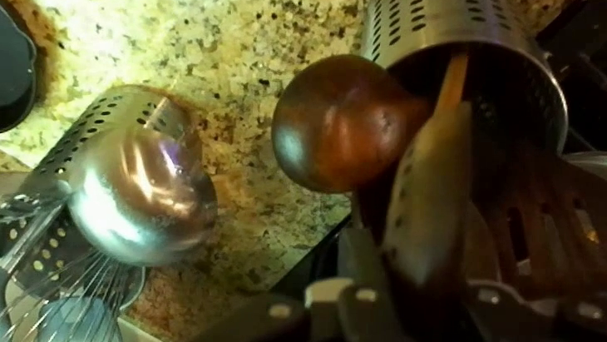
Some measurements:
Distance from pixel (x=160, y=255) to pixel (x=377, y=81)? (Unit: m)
0.166
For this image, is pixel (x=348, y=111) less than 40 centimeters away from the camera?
Yes.
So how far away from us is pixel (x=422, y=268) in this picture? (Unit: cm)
13.2
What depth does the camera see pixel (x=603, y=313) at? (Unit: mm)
125
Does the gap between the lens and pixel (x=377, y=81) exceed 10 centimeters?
Yes.
